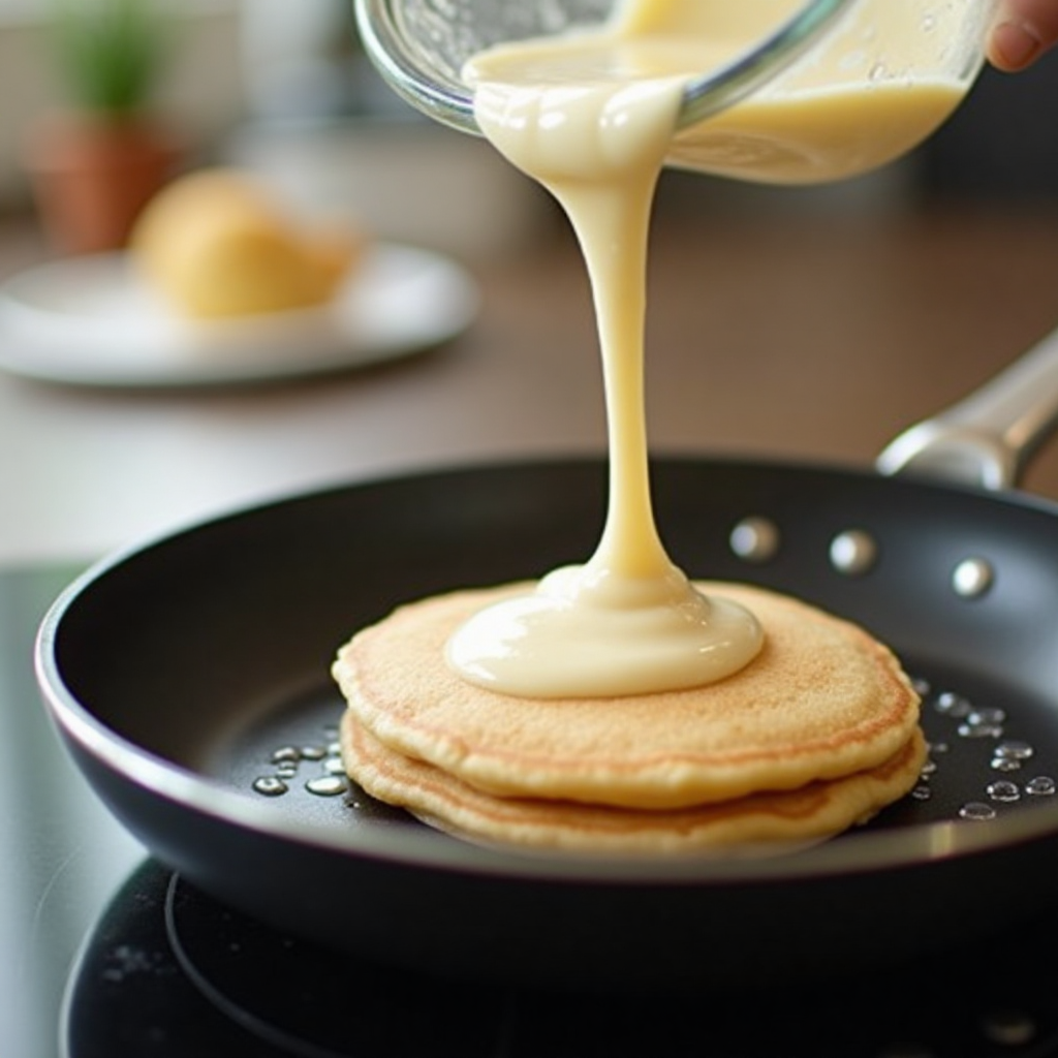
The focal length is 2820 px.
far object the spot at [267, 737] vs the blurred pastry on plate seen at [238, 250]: The blurred pastry on plate seen at [238, 250]
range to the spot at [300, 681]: 82.2 cm
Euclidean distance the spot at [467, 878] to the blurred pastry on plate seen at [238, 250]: 57.3 cm
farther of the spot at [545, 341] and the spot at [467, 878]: The spot at [545, 341]
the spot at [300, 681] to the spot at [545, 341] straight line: 41.6 cm
